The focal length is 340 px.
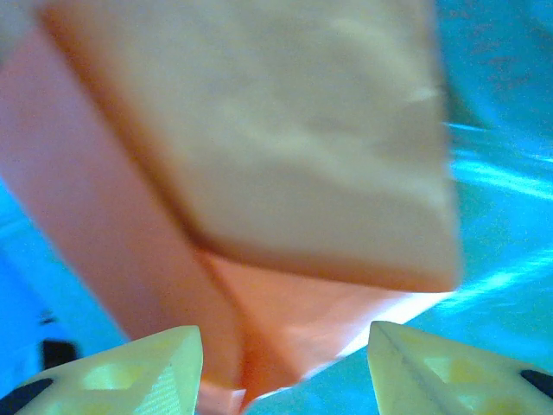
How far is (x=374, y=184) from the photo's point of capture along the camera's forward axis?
152 mm

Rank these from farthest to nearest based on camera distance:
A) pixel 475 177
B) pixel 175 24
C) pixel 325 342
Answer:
1. pixel 325 342
2. pixel 175 24
3. pixel 475 177

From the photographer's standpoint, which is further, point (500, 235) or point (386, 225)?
point (386, 225)

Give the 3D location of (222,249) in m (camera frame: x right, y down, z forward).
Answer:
(-0.040, 0.029, 0.236)

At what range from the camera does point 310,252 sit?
0.192 m

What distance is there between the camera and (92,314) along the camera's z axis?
492 millimetres

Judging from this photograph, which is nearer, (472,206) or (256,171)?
(472,206)

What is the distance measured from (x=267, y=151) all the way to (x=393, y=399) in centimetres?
13.1

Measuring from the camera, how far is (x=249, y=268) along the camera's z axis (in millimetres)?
226

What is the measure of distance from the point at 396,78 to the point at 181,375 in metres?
0.122

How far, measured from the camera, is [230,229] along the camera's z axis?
224mm

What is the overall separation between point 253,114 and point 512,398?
0.151 meters

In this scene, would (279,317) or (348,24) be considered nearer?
(348,24)

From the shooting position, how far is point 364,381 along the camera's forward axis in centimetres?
21.4

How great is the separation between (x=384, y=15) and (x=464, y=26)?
2.8 cm

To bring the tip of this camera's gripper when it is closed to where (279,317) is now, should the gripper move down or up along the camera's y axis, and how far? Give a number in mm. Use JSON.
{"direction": "down", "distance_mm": 36}

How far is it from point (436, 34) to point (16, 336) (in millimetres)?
870

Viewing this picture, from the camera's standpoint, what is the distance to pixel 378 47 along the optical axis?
0.417ft

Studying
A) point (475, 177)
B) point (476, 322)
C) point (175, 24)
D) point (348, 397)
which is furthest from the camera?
point (348, 397)

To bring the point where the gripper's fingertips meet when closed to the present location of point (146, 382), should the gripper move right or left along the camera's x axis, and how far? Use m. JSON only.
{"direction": "left", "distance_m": 0.027}

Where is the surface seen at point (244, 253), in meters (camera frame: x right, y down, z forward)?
(-0.023, 0.030, 0.224)

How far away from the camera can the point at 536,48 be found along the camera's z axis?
3.99 inches

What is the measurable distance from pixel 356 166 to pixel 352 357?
12.7cm

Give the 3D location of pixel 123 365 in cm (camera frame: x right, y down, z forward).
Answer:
(-3.3, 3.4, 7.2)

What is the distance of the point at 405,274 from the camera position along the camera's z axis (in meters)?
0.163

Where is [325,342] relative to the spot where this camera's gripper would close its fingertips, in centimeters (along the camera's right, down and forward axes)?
(2.7, 4.7, 11.4)

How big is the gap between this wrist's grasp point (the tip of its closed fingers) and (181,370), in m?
0.029
